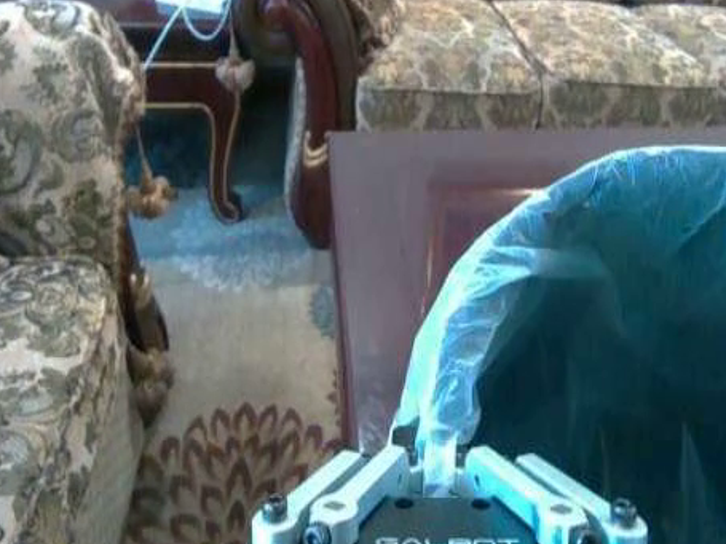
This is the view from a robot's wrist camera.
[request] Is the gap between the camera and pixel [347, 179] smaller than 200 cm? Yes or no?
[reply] yes
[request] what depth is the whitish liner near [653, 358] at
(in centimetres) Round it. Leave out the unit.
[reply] 23
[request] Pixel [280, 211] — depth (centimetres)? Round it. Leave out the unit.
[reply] 167
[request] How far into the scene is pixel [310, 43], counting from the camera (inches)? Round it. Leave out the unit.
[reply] 52
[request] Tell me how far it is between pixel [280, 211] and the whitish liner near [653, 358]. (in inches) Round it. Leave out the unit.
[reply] 59
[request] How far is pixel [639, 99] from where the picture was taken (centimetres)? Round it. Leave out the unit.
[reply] 140
